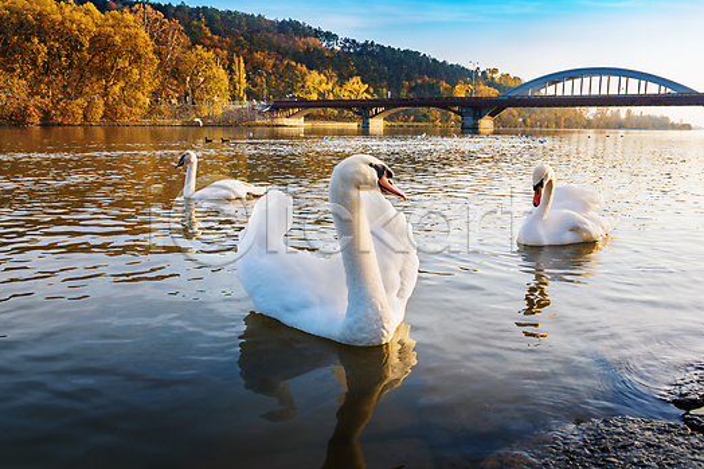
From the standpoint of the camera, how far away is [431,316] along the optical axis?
484cm

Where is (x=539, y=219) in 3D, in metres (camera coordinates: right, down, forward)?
(2.74, -0.22, 7.60)

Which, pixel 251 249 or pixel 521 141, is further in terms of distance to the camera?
pixel 521 141

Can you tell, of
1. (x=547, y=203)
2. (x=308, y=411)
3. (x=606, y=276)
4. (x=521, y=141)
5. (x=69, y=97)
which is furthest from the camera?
(x=69, y=97)

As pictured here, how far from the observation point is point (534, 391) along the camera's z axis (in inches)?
137

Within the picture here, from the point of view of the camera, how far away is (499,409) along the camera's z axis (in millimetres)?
3262

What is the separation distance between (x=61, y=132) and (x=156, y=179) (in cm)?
3565

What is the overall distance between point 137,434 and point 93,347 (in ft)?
4.53

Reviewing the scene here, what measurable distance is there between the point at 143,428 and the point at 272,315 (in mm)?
1501

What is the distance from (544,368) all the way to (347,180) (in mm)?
1987

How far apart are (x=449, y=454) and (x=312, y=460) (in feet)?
2.41

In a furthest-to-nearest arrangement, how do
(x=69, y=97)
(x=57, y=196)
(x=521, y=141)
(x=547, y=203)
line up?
(x=69, y=97) → (x=521, y=141) → (x=57, y=196) → (x=547, y=203)

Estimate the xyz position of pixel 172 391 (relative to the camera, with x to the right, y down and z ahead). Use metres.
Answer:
(-1.18, 1.03, 3.39)

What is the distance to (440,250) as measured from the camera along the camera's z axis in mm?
7273

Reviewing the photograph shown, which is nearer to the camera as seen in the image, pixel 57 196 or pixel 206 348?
pixel 206 348

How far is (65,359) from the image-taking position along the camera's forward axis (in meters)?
3.82

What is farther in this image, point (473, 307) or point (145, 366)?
point (473, 307)

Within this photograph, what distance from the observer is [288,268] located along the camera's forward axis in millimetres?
4364

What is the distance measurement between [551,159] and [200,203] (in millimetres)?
20261

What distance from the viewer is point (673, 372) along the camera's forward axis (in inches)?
147

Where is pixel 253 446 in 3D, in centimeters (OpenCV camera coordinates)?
(-54, 117, 285)

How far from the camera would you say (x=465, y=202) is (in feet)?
38.3

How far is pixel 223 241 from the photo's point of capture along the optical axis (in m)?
7.65
